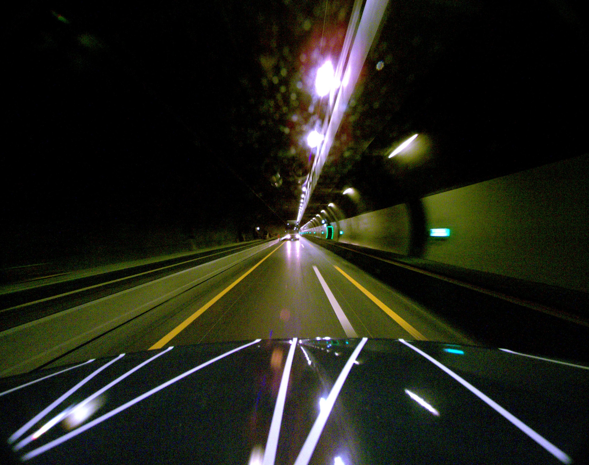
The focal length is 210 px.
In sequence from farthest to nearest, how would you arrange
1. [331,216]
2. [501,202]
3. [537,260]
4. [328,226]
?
[328,226] → [331,216] → [501,202] → [537,260]

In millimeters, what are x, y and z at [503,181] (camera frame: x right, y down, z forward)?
(6054, -1559, 6023)

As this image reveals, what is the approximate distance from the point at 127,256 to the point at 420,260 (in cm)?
1664

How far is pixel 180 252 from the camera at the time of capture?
1809 centimetres

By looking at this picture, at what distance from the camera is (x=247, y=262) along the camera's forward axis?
11947mm

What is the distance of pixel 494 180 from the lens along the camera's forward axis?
20.4 feet

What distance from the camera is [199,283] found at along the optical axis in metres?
6.50

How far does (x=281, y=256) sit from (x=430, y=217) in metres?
8.97

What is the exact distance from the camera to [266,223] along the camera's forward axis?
66.1m

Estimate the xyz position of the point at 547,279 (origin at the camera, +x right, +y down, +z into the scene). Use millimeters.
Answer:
(6211, 1106, 5091)

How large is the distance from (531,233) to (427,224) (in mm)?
4422

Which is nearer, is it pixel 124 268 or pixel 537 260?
pixel 537 260

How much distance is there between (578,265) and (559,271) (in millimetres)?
373

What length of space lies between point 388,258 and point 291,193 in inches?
955

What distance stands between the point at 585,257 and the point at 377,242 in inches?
455

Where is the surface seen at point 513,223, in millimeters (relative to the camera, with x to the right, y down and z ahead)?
(6353, -323, 6029)

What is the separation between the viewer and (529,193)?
18.0 feet

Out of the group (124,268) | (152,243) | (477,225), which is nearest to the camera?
(477,225)

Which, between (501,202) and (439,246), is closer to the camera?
(501,202)

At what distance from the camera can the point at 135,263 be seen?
1231 centimetres

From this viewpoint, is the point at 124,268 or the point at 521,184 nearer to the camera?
the point at 521,184

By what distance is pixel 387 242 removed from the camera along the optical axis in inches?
567

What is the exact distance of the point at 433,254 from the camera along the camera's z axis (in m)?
9.44
